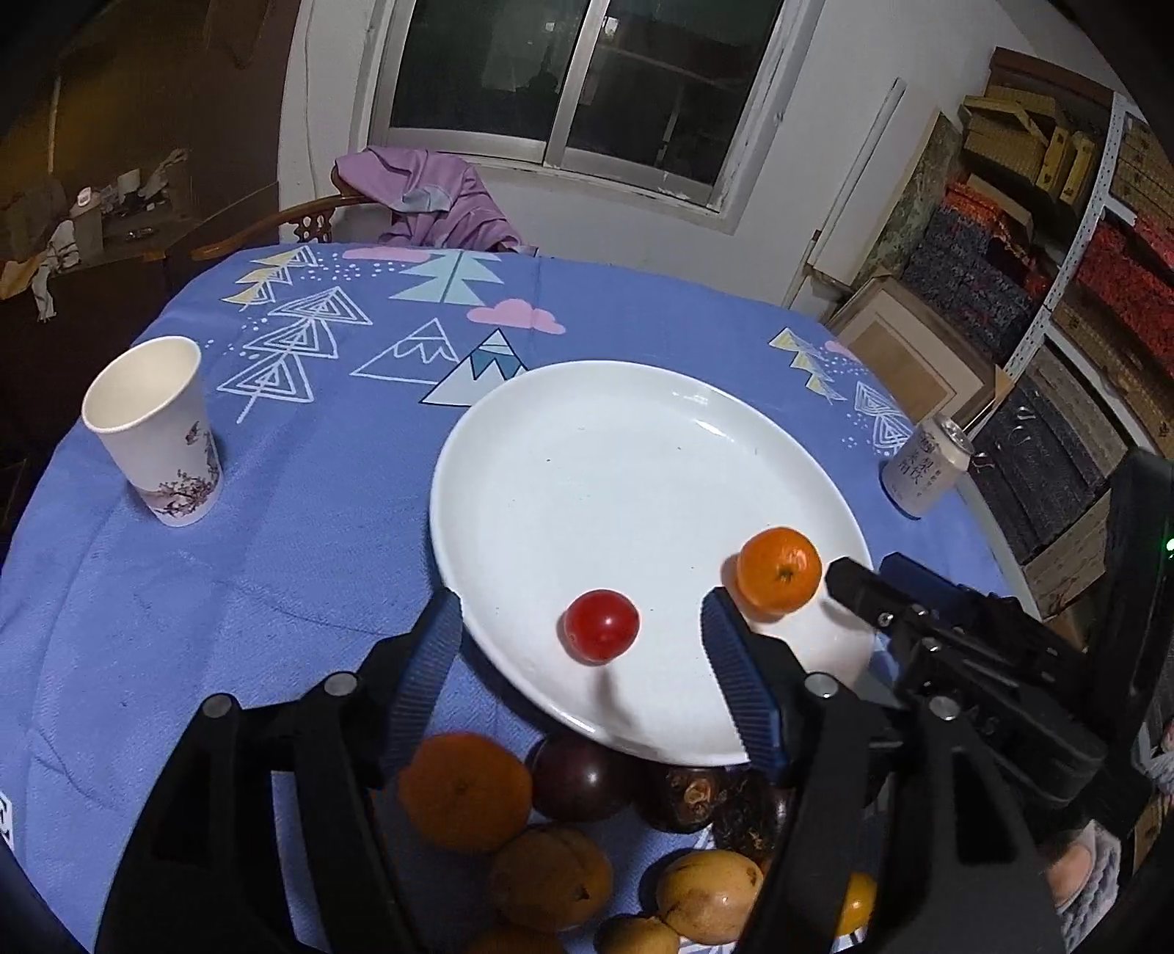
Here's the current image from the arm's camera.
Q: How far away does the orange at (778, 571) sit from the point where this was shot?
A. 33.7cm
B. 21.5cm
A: B.
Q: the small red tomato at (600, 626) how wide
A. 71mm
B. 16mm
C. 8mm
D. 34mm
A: D.
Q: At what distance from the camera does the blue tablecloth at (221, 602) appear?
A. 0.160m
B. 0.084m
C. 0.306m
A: A.
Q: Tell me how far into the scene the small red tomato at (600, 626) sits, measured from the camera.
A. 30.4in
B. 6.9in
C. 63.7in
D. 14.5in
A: B.
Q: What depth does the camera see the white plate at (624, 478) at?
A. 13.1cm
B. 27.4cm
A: B.
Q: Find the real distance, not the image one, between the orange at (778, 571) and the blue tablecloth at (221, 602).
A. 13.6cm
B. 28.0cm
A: B.
